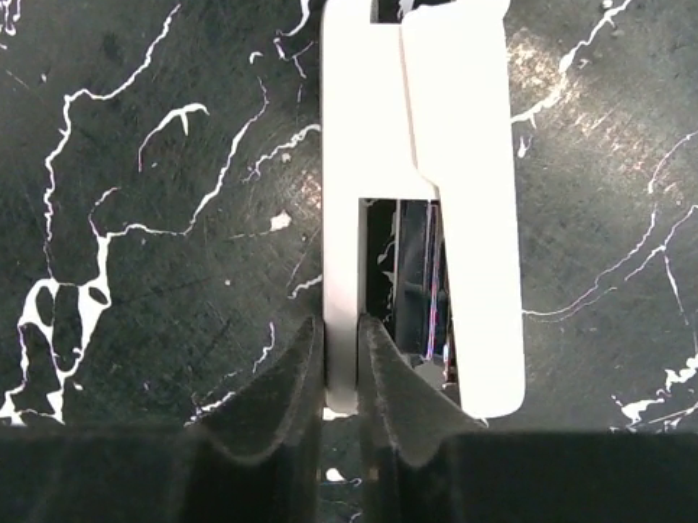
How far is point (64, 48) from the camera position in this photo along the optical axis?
15.0 cm

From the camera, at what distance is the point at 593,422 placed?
17.2 cm

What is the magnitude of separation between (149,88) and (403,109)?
0.245 ft

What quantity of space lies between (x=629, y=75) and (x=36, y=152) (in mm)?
161

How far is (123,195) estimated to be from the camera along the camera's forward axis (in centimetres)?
16.4

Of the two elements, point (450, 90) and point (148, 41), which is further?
point (148, 41)

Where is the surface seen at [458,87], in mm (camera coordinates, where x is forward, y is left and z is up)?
(114, -22, 35)

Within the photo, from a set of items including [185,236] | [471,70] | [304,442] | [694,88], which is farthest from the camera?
[185,236]

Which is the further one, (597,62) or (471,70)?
(597,62)

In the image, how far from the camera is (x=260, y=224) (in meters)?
0.162

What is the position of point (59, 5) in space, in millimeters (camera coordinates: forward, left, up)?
(146, 76, 67)

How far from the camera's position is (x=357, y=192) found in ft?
0.409

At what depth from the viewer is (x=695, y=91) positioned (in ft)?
0.442

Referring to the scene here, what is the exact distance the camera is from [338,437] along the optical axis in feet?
0.611

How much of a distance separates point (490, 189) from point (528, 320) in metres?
0.056

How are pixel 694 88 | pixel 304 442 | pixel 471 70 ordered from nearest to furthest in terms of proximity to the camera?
pixel 304 442
pixel 471 70
pixel 694 88

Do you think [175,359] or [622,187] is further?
[175,359]

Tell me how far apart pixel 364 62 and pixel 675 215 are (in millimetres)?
92

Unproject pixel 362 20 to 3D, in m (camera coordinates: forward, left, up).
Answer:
(0.115, -0.003, 0.049)

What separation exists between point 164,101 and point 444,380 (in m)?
0.105

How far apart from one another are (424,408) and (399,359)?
0.082ft

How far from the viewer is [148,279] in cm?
17.4

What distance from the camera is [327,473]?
0.192m
